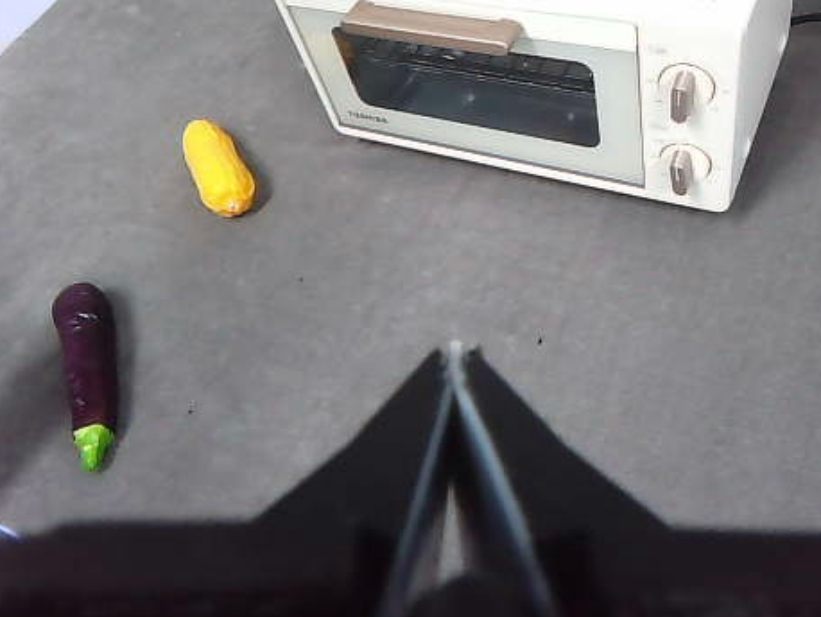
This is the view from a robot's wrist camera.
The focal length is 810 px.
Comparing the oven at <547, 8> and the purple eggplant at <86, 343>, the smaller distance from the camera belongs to the oven.
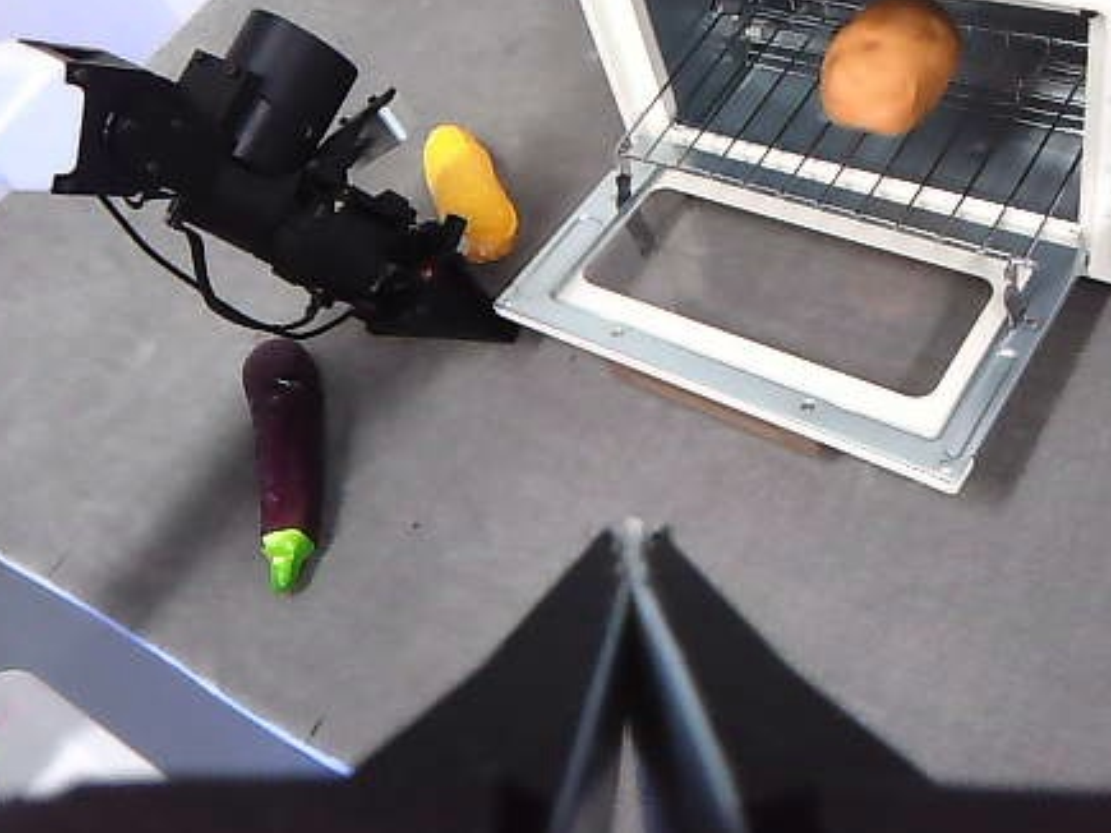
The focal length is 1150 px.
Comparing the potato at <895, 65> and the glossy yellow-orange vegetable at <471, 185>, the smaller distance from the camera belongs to the potato.
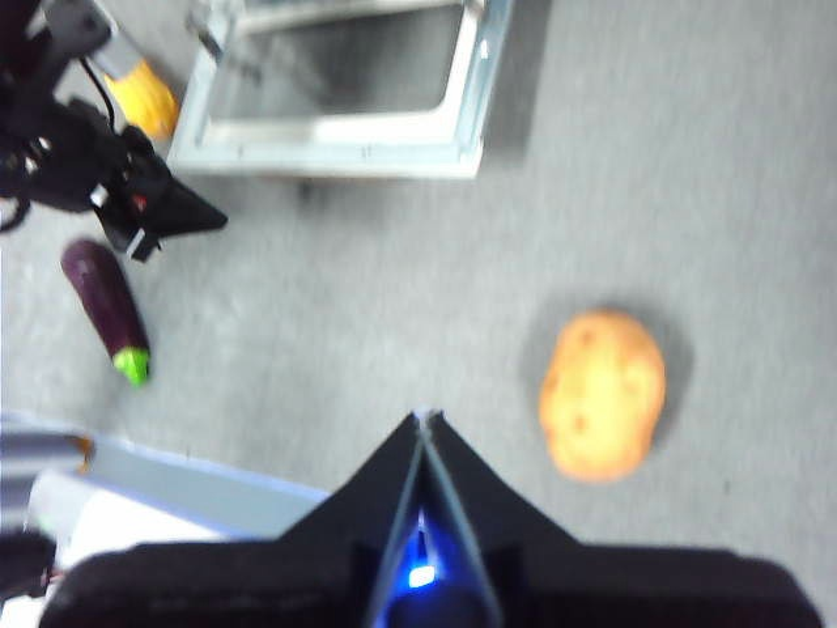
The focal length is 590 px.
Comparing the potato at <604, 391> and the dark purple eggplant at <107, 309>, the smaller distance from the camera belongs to the potato.
